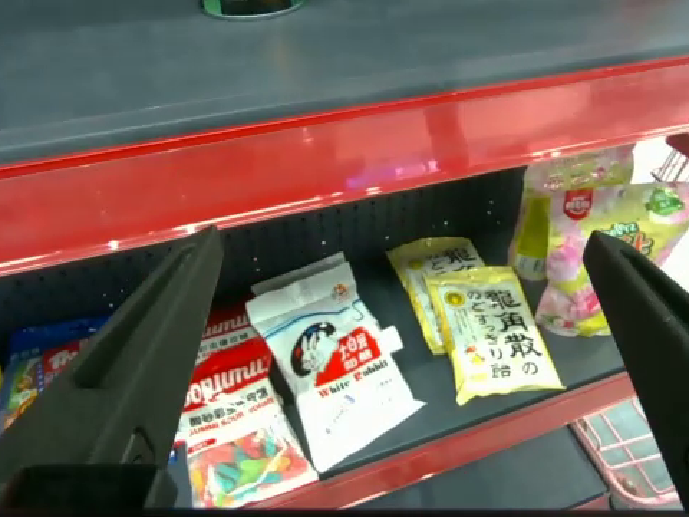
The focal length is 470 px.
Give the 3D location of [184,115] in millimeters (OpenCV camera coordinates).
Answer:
(-63, -57, 191)

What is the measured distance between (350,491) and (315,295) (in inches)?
9.09

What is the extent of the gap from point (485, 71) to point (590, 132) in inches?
2.60

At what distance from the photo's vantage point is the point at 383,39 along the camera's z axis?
0.25 metres

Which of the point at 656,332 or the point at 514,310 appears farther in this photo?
the point at 514,310

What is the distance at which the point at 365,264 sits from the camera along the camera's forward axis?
2.299 feet

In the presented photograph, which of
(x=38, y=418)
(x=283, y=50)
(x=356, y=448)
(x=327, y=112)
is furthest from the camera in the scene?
(x=356, y=448)

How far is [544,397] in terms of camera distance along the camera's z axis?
545 mm

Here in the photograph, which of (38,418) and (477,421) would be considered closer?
(38,418)

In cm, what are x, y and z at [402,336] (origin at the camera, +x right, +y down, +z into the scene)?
(7.7, 10.3, 61.2)

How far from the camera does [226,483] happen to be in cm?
48.3

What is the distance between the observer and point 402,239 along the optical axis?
0.71 metres

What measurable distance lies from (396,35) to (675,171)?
1.695 feet

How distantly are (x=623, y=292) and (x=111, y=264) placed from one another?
599 mm

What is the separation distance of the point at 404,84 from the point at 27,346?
57.9 cm

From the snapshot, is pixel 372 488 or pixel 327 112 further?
pixel 372 488

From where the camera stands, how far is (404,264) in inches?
26.87

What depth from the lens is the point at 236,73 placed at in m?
0.23

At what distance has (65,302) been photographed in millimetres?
599

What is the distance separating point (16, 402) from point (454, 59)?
1.872ft

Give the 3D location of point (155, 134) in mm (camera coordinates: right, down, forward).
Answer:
(-74, -49, 189)

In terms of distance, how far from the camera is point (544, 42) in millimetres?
240

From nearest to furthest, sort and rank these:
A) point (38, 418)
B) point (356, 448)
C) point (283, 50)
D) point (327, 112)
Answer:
point (38, 418) < point (327, 112) < point (283, 50) < point (356, 448)
